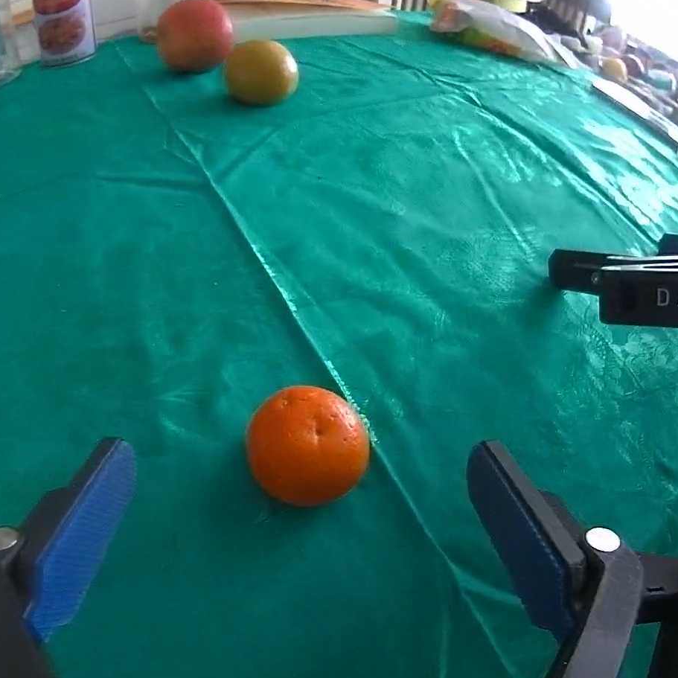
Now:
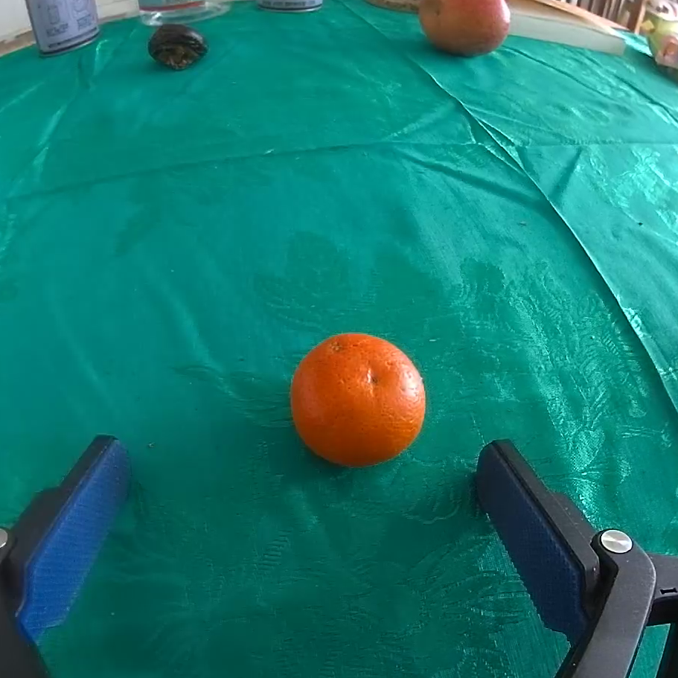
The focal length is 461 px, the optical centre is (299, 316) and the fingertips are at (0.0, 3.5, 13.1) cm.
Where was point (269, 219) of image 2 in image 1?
out of view
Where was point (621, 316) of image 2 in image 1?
[252, 260]
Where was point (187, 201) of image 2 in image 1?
out of view
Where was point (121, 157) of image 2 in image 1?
out of view
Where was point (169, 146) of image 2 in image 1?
out of view
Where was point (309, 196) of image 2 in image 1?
[15, 224]
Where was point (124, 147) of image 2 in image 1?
out of view
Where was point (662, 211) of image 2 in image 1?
[359, 160]
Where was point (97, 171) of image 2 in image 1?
out of view
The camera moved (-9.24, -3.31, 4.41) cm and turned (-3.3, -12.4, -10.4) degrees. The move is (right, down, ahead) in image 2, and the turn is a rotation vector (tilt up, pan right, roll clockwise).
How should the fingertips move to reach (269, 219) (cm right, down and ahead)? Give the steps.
Same point in image 1: out of view, so can't triangulate
Depth by eye ≈ 17.0 cm
Right of the camera = (x − centre x) × depth / focal length = (269 − 299) × 17.0 / 461 = -1.1 cm
Down from the camera = (y − centre y) × depth / focal length = (219 − 316) × 17.0 / 461 = -3.6 cm
From the fingertips = (right, down, depth) − fingertips = (-1.1, -3.6, 17.0) − (0.0, 3.5, 13.1) = (-1.1, -7.1, 3.9) cm
Between the fingers? no
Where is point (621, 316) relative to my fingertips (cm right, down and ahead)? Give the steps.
Same point in image 1: (252, 260)
Lens distortion: too large to triangulate
Depth by eye ≈ 14.2 cm
Right of the camera ≈ 12.1 cm
Down from the camera ≈ 0.0 cm
From the fingertips = (right, down, depth) − fingertips = (12.1, 0.0, 14.2) − (0.0, 3.5, 13.1) = (12.1, -3.5, 1.1) cm
Between the fingers? no
